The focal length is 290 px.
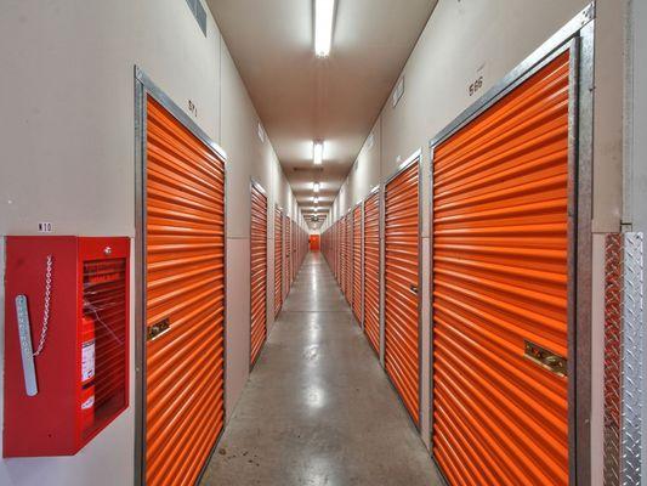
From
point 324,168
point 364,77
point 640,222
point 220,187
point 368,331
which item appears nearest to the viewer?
point 640,222

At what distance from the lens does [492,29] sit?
154 cm

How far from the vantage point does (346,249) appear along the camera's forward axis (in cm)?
818

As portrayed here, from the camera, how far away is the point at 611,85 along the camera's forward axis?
930mm

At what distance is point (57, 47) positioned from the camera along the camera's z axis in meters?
0.96

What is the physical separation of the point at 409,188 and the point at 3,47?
2772 mm

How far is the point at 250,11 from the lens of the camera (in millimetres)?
2364

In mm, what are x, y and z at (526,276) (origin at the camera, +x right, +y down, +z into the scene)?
(915, 150, 1327)

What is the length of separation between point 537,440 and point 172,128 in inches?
95.1

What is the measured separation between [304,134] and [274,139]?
590 millimetres

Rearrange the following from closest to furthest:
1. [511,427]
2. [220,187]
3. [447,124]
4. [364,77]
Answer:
[511,427] → [447,124] → [220,187] → [364,77]

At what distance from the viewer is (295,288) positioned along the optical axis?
33.5 ft

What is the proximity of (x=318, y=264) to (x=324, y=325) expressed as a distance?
13297 millimetres

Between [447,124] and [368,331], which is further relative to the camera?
[368,331]

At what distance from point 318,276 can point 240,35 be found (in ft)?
36.5

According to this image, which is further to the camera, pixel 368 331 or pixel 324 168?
pixel 324 168

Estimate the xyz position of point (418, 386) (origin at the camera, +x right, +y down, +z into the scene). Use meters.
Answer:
(0.84, 1.28, 2.62)

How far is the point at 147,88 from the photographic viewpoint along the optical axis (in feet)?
4.76

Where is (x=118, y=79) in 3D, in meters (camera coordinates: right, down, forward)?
(-0.87, -0.69, 1.25)

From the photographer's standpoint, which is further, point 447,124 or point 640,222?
point 447,124

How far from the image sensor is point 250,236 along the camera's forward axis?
376 centimetres

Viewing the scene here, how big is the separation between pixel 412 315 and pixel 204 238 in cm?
200

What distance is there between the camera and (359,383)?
3.58 m
